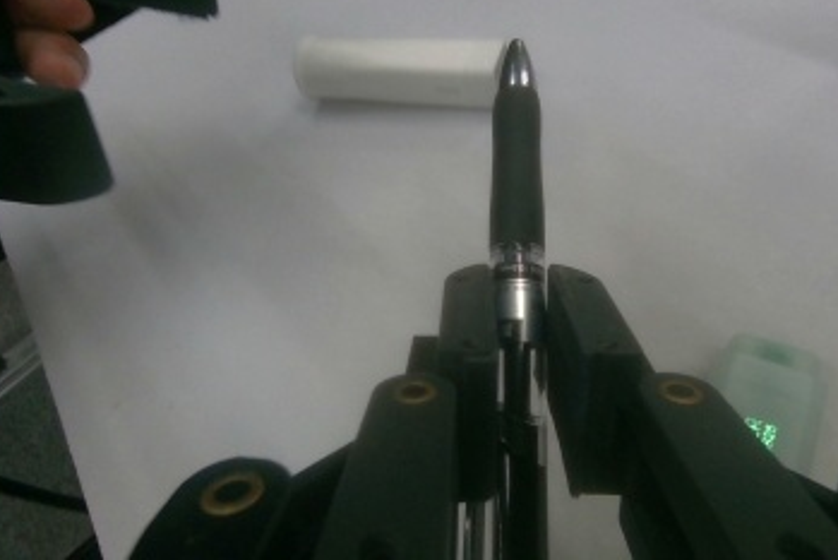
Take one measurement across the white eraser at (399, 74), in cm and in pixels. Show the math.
True size ≈ 2.4 cm
Endpoints: (399, 38), (399, 101)
Apparent size = 101 - 38 = 63 px
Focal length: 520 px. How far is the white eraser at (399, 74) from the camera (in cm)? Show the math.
Depth = focal length · true size / apparent size = 520 · 2.4 / 63 = 19.8 cm
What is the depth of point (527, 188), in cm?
9.4
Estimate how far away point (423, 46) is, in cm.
20.6
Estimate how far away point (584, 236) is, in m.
0.170
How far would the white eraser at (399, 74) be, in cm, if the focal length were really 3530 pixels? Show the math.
Depth = focal length · true size / apparent size = 3530 · 2.4 / 63 = 134.5 cm
